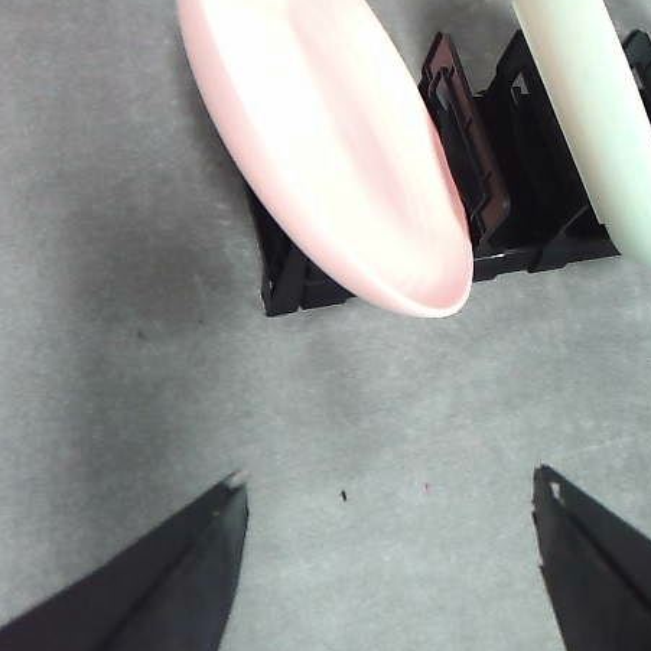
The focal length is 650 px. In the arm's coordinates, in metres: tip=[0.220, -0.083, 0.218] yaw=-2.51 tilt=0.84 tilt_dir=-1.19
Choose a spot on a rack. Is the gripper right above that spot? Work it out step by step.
Rack: at (533, 223)
Going straight down, the gripper lands at: (278, 583)
Error right in the picture ≈ 0.124 m
Error up in the picture ≈ 0.189 m
Picture right, in the arm's axes = (cos(yaw), sin(yaw)) = (cos(-2.51), sin(-2.51)) = (-0.807, -0.590)
Picture up, in the arm's axes = (-sin(yaw), cos(yaw)) = (0.590, -0.807)
Move = error right · picture right + error up · picture up = 0.124 · (-0.807, -0.590) + 0.189 · (0.590, -0.807) = (0.011, -0.226) m
Goal = tip + move = (0.220, -0.083) + (0.011, -0.226) = (0.231, -0.309) m
Distance to move = √(0.011² + (-0.226)²) = 0.226 m
Lined up (within 0.02 m)? 0.226 ≥ 0.02, so no
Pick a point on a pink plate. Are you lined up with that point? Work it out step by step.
Pink plate: at (305, 82)
Going straight down, the gripper lands at: (278, 583)
Error right in the picture ≈ -0.015 m (as if seen from straight overhead; perspective puts the point's pixel right of the landing spot)
Error up in the picture ≈ 0.187 m
Picture right, in the arm's axes = (cos(yaw), sin(yaw)) = (cos(-2.51), sin(-2.51)) = (-0.807, -0.590)
Picture up, in the arm's axes = (-sin(yaw), cos(yaw)) = (0.590, -0.807)
Move = error right · picture right + error up · picture up = -0.015 · (-0.807, -0.590) + 0.187 · (0.590, -0.807) = (0.122, -0.142) m
Goal = tip + move = (0.220, -0.083) + (0.122, -0.142) = (0.342, -0.225) m
Distance to move = √(0.122² + (-0.142)²) = 0.187 m
Lined up (within 0.02 m)? 0.187 ≥ 0.02, so no
